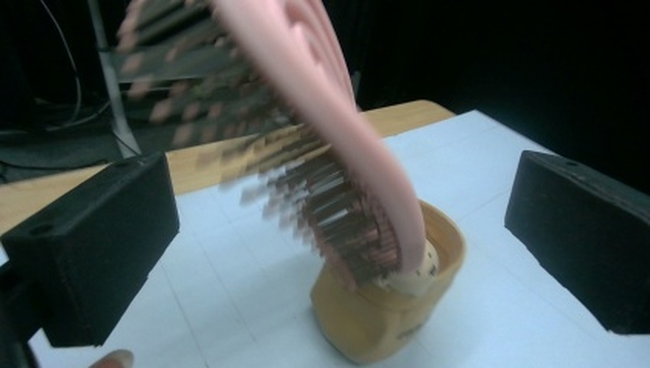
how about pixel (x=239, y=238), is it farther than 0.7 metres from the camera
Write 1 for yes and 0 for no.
0
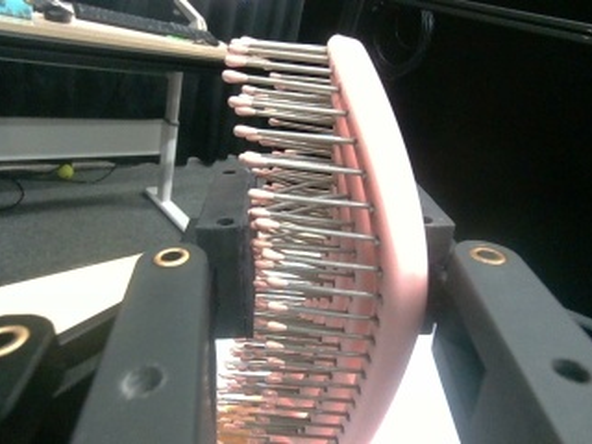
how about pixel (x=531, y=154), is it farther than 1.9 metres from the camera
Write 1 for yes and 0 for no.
0
